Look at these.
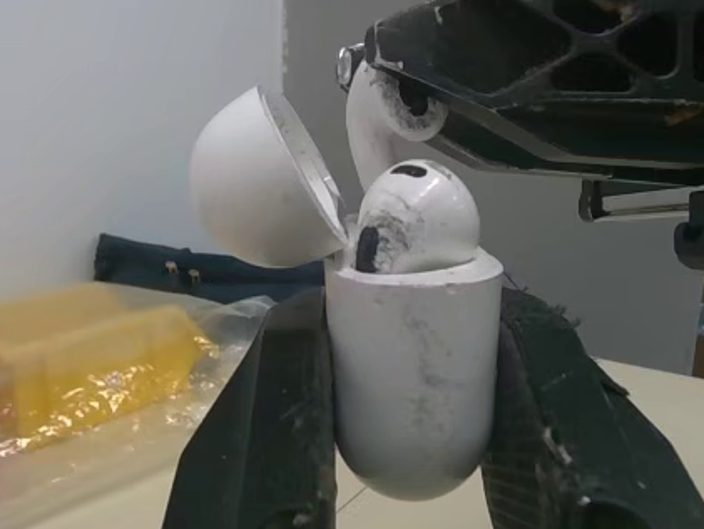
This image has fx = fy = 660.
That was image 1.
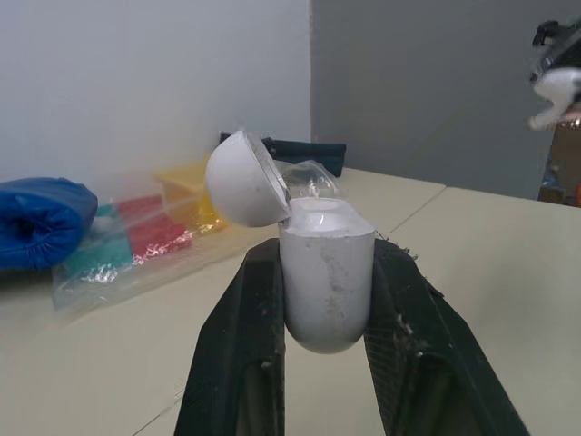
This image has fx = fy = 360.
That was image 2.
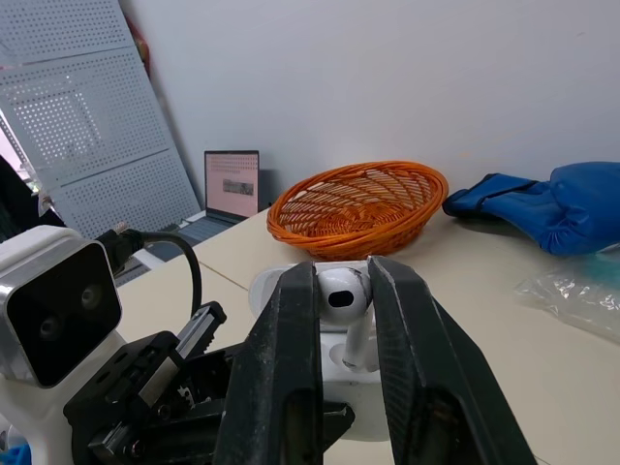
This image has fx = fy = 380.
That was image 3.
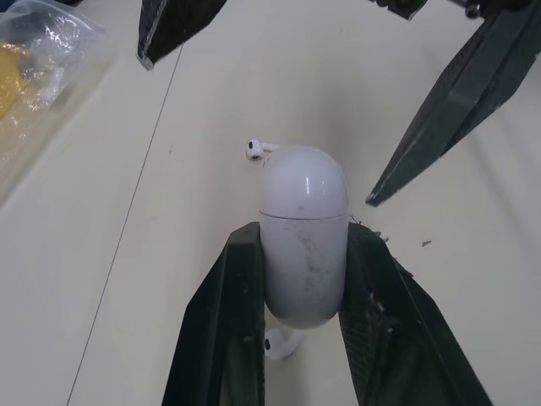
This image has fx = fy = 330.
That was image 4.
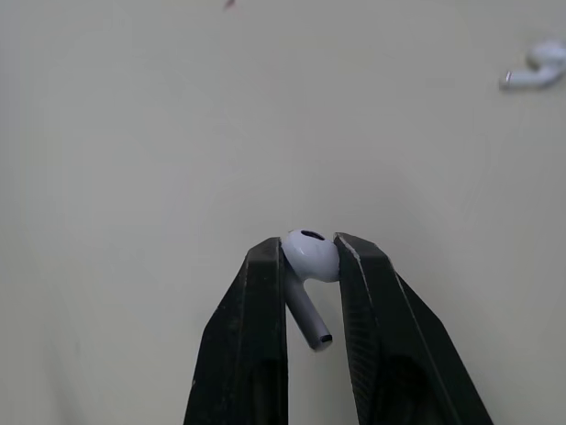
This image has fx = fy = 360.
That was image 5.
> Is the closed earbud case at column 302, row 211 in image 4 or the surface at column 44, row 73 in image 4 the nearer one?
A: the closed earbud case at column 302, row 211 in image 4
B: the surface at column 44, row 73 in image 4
A
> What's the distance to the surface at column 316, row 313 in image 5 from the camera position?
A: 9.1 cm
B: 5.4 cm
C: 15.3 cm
A
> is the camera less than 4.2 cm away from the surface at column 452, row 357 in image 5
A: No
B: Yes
A
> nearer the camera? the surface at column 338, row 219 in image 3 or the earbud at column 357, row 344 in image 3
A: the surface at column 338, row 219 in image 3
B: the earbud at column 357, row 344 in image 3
B
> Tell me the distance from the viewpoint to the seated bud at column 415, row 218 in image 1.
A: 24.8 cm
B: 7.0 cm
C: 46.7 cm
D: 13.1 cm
B
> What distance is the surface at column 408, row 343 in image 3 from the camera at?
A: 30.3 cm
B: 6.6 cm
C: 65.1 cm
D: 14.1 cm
B
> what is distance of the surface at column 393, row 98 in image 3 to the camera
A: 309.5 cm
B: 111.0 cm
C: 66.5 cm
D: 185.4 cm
C
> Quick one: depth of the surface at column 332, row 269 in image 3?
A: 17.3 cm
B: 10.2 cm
B
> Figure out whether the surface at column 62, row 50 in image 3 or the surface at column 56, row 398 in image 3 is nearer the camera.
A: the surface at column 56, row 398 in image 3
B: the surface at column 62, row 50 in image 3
A
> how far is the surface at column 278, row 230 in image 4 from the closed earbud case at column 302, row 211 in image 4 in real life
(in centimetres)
0.7 cm
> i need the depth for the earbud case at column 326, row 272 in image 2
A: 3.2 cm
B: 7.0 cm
B
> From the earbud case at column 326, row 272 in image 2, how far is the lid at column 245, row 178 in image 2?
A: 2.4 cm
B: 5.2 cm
A
